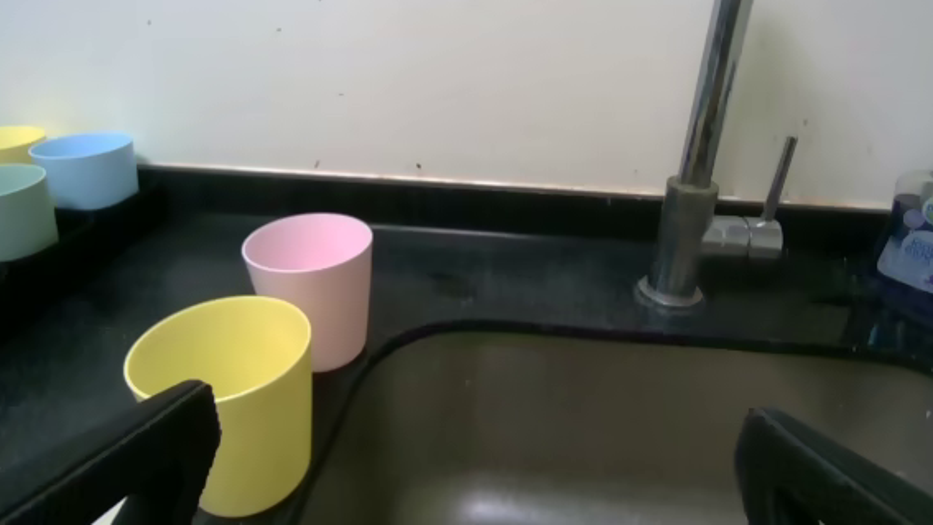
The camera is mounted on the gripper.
Operator: A list sorted from nearest to farthest from the camera puts the tap before the yellow cup at (232, 343). Is that order correct or wrong? Return JSON.
Robot: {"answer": "wrong"}
Operator: Should a gripper that must stay clear of the yellow cup at (232, 343) avoid moving right from the tap, as seen by the camera? Return JSON.
Robot: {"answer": "no"}
Operator: Is it wrong to say the yellow cup at (232, 343) isn't to the left of the tap? Return JSON.
Robot: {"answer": "yes"}
Operator: Is there more horizontal room between the pink cup at (308, 250) and the right edge of the photo than between it and the left edge? Return JSON.
Robot: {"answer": "yes"}
Operator: If the tap and the yellow cup at (232, 343) swapped places, would the tap look smaller to the camera afterward? Return JSON.
Robot: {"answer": "no"}
Operator: Suppose the arm on whichever side of the frame is closer handles the pink cup at (308, 250). Is that the right-side arm? Return JSON.
Robot: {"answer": "no"}
